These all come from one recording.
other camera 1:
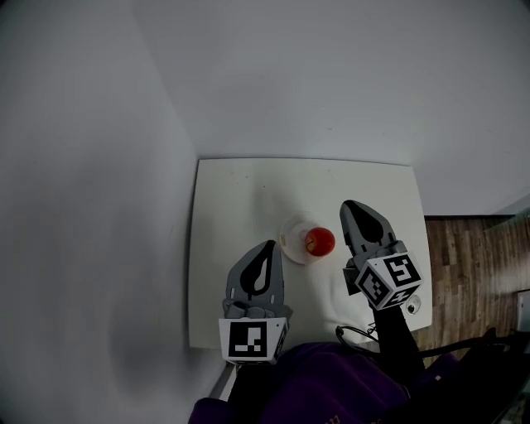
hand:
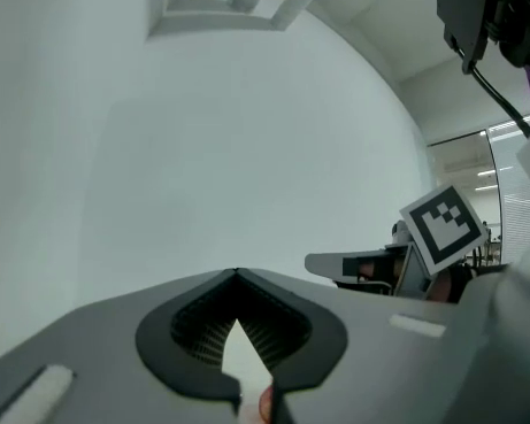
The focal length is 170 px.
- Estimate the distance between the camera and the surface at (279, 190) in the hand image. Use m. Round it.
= 0.52
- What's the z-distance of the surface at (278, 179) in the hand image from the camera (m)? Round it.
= 0.52
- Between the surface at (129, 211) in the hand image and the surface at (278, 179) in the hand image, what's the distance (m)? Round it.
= 0.42
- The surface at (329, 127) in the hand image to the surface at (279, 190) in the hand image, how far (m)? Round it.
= 0.41
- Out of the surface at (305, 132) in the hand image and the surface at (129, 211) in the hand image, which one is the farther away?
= surface at (305, 132) in the hand image
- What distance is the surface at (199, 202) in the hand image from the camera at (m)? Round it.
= 0.41
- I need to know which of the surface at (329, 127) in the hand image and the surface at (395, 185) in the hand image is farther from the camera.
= surface at (395, 185) in the hand image
